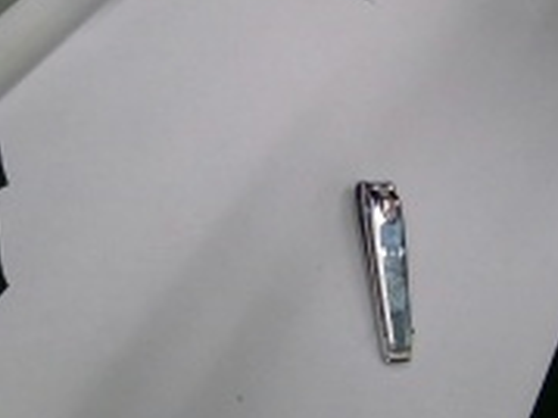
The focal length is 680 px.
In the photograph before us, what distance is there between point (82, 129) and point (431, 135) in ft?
0.406

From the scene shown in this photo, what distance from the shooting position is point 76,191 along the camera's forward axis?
20.1 centimetres

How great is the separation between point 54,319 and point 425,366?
0.112 metres

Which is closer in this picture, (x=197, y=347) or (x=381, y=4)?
(x=197, y=347)

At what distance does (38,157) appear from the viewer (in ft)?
0.662

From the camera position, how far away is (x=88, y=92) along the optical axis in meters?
0.214

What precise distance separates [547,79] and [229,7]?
134 mm

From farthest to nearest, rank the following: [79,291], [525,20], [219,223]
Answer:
[525,20]
[219,223]
[79,291]

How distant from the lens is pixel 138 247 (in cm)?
20.1

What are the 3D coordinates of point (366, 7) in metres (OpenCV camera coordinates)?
(0.034, -0.079, 0.262)

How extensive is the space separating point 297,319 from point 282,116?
2.74 inches

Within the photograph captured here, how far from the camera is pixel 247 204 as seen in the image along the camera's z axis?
8.53 inches

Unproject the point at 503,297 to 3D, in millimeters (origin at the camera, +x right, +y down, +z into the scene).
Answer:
(75, 30, 232)

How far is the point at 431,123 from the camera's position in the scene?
250 mm

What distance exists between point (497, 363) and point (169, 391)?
0.346 ft

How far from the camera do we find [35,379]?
0.591 feet

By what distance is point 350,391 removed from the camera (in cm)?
20.5

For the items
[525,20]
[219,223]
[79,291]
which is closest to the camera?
[79,291]

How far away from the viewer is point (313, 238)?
21.9 centimetres

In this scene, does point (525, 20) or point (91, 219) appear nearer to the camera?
point (91, 219)

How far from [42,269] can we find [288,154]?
0.087 meters

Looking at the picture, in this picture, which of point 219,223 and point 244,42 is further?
point 244,42

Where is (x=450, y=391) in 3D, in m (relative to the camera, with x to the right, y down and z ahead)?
(0.053, 0.056, 0.214)
